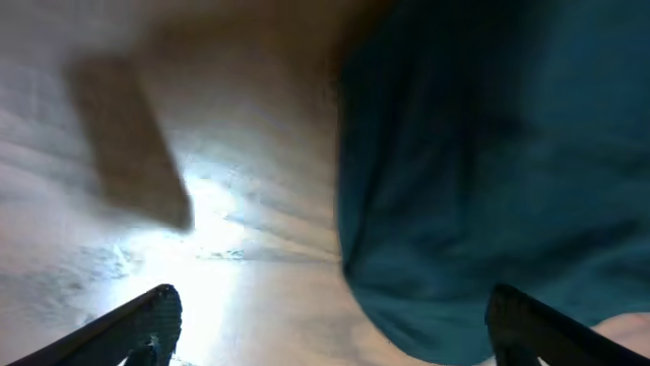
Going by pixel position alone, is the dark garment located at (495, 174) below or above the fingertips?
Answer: above
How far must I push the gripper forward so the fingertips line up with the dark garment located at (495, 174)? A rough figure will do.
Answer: ~5 centimetres
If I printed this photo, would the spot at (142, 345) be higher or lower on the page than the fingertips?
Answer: lower
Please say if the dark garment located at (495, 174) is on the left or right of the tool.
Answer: right
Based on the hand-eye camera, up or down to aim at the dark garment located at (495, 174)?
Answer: up
